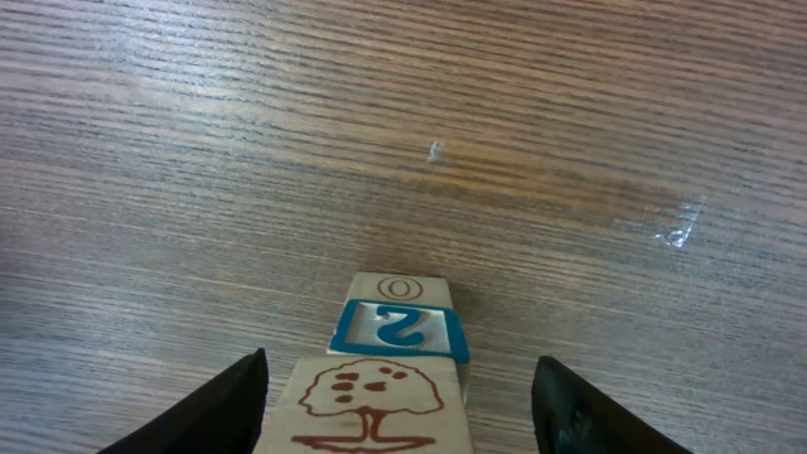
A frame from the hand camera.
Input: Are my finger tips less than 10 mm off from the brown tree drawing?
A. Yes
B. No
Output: B. No
